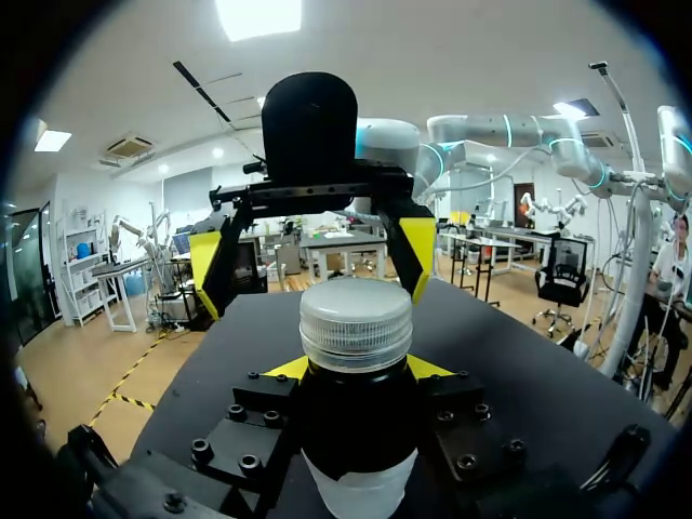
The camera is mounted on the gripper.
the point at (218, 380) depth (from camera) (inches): 11.0
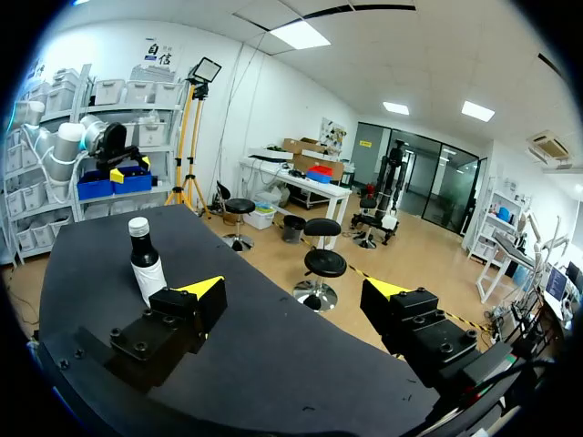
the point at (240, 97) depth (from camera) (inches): 92.4
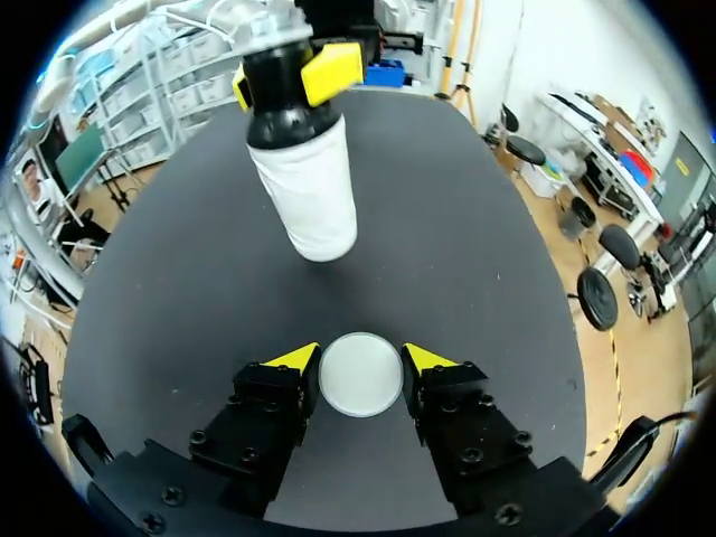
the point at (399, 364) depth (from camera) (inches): 3.7
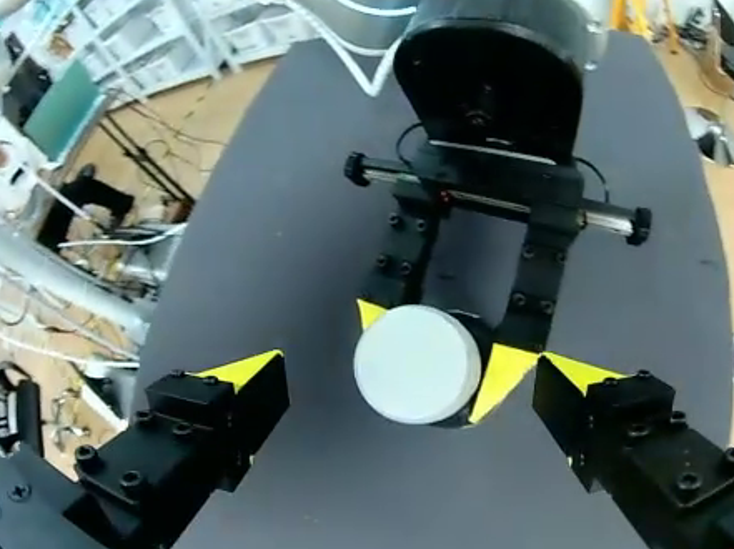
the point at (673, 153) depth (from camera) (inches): 10.9
